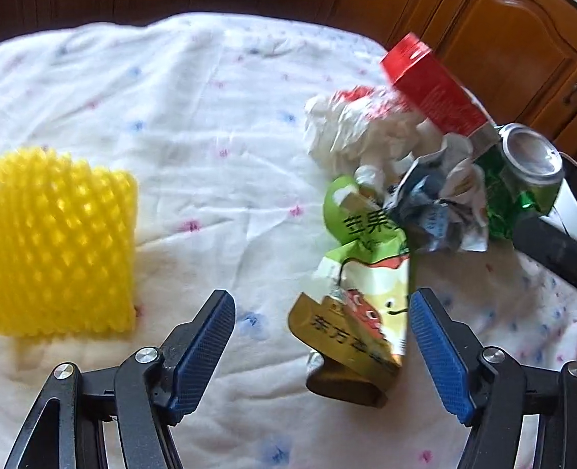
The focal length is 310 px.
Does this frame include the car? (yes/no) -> no
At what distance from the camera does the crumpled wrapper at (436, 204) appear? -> roughly 15.3cm
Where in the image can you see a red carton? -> (431, 90)
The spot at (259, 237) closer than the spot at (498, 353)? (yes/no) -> no
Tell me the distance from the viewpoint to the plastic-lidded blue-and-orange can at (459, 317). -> not in this picture
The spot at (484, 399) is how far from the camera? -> roughly 5.9cm
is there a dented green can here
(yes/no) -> yes
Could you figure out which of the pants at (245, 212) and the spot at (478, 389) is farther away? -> not in this picture
